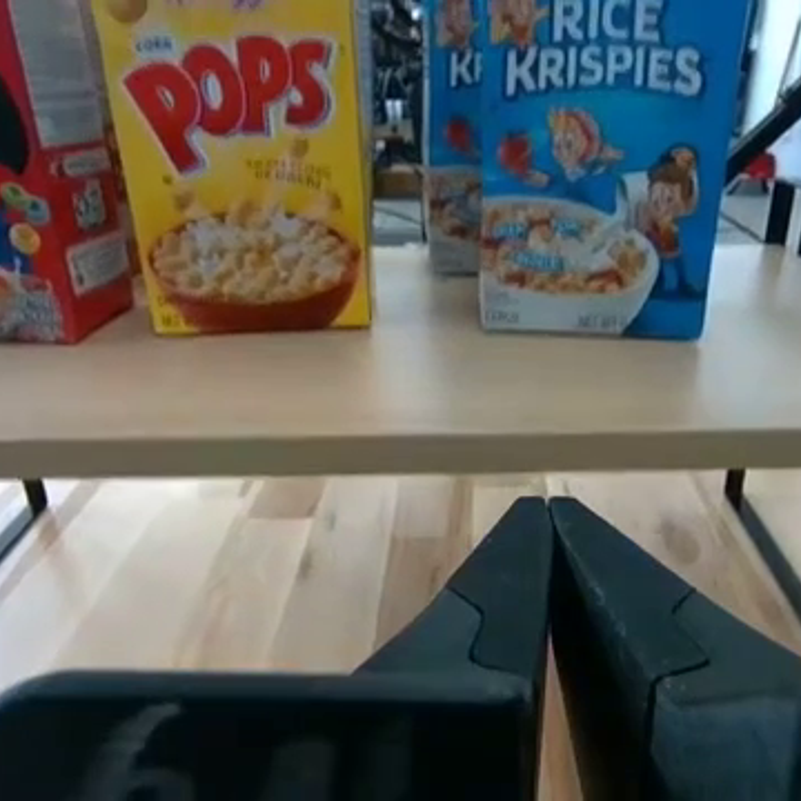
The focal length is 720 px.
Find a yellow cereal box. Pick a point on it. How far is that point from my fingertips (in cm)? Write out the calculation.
Where the fingertips would meet: pixel (554, 532), depth ~ 11.0 cm
Yellow cereal box: pixel (232, 70), depth ~ 21.1 cm
Ahead = object depth - fingertip depth = 21.1 - 11.0 = 10.1 cm
Right of the fingertips ~ -8.5 cm
Down from the fingertips ~ -11.8 cm
Total distance = sqrt(ahead**2 + right**2 + down**2) = sqrt(10.1**2 + (-8.5)**2 + (-11.8)**2) = 17.7 cm
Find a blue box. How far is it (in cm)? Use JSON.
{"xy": [441, 47], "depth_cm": 26.7}
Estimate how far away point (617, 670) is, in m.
0.07
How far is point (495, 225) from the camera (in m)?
0.23
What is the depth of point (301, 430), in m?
0.18
